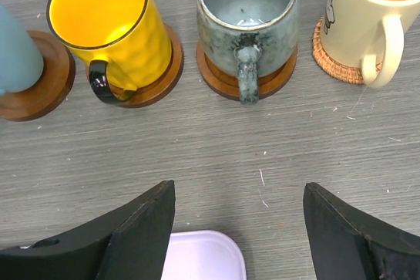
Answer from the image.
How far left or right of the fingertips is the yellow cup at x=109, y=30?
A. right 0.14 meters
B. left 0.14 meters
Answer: B
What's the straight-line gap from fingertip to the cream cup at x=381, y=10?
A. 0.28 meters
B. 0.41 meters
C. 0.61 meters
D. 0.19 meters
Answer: D
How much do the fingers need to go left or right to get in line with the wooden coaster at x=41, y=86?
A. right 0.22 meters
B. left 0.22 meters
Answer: B
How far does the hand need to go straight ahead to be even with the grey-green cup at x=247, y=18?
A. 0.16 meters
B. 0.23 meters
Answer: B
